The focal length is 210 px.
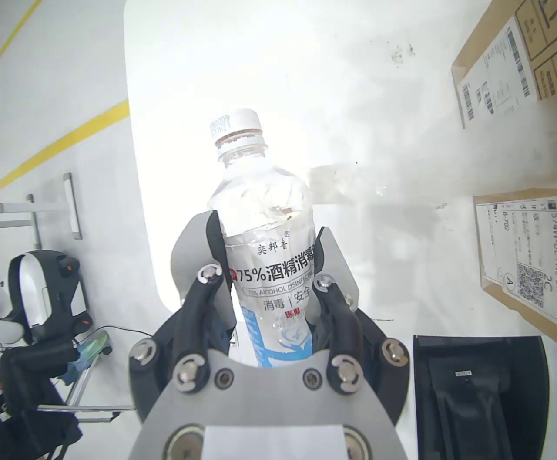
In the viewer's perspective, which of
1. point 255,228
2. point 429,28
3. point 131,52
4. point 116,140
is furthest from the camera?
point 116,140

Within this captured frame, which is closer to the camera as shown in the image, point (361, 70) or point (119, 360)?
point (361, 70)

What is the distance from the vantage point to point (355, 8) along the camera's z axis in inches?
8.36

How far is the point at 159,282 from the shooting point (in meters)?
0.362

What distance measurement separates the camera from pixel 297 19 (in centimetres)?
23.5

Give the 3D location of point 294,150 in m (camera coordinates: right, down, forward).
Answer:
(0.029, -0.101, 0.257)

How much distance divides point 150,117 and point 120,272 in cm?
128.4

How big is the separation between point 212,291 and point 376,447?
71 mm

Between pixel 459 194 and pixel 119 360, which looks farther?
pixel 119 360

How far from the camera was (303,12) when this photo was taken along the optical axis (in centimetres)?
23.2

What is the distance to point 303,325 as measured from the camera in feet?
0.397

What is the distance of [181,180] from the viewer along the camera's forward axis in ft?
1.054

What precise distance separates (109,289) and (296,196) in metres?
1.686

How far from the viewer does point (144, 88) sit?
0.327 meters

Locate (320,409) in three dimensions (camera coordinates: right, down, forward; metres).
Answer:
(0.013, 0.045, 0.051)

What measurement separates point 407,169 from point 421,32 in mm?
143

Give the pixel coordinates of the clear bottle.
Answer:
[259, 191]

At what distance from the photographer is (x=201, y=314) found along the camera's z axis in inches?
3.09

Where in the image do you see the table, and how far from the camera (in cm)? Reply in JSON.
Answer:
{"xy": [348, 109], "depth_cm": 23.0}
